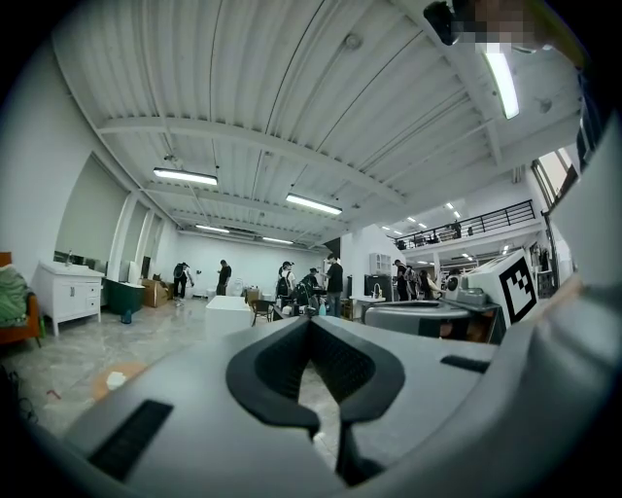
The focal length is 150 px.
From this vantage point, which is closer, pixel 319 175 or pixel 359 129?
pixel 359 129

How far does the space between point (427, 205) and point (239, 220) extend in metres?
5.228

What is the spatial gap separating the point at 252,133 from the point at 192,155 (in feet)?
4.008

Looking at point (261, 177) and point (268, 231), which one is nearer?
point (261, 177)

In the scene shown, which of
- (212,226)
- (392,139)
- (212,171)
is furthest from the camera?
(212,226)

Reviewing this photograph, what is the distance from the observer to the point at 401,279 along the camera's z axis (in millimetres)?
4173

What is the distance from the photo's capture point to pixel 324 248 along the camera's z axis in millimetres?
5625

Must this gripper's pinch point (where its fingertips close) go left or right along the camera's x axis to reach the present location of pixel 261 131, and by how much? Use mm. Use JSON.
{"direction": "left", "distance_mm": 620}

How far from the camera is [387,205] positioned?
309.8 centimetres

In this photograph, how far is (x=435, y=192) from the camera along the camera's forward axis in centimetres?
222.4

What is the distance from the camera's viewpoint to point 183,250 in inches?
170.28

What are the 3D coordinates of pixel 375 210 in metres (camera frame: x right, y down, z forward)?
(1.639, -0.867, 3.421)

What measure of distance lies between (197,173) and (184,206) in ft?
8.545

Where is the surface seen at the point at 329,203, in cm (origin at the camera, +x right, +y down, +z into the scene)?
(47.5, -98.3, 336.9)

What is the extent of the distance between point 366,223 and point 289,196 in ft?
7.313

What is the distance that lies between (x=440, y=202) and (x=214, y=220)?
19.980 feet

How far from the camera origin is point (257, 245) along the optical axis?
16.749ft

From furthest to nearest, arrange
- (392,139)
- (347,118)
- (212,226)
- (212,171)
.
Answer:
(212,226), (212,171), (392,139), (347,118)

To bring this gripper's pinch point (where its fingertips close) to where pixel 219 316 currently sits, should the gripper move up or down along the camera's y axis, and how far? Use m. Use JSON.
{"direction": "down", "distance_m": 1.091}

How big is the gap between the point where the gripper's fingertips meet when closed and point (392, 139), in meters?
2.266

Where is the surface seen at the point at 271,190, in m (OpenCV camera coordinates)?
(-0.800, -1.157, 2.910)

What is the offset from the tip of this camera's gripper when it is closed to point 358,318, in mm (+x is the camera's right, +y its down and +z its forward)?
(1213, 1803, 3271)

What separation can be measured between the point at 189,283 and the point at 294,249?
412.5cm

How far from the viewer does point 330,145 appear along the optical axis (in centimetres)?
175.7

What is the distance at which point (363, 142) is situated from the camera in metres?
1.639

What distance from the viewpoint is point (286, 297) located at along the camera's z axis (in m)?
1.830

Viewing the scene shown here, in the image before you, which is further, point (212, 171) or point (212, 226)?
point (212, 226)
